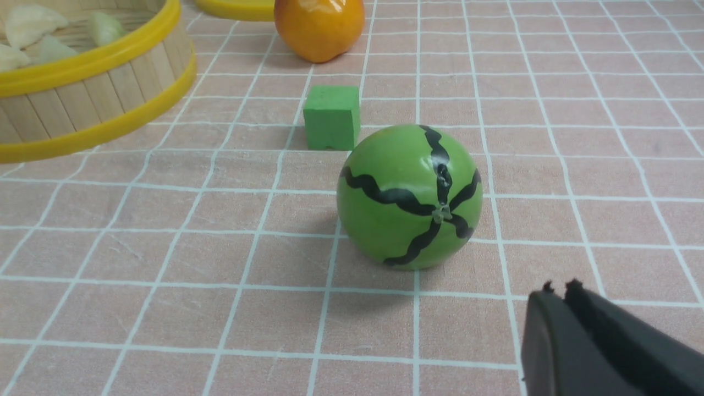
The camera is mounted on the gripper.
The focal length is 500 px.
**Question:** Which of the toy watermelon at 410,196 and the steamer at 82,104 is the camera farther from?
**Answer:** The steamer.

